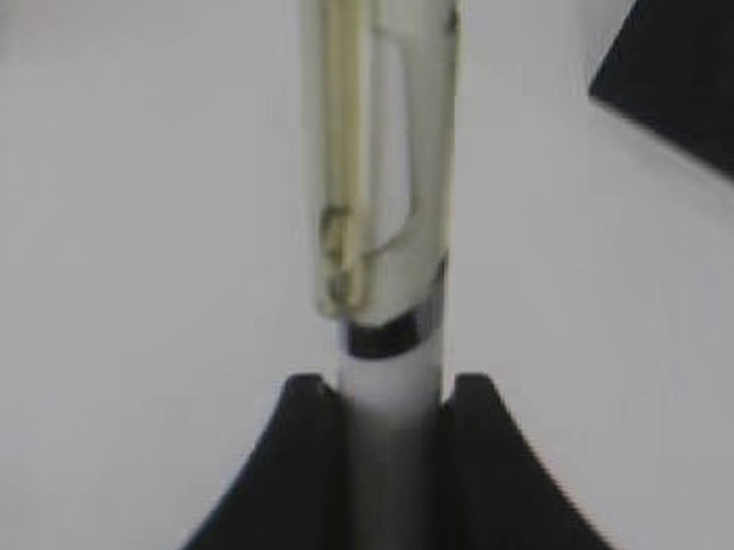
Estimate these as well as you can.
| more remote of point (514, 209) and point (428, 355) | Point (514, 209). |
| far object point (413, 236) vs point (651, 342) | Point (651, 342). |
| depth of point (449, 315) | 31.6 cm. |
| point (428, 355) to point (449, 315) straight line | 21.2 cm. |
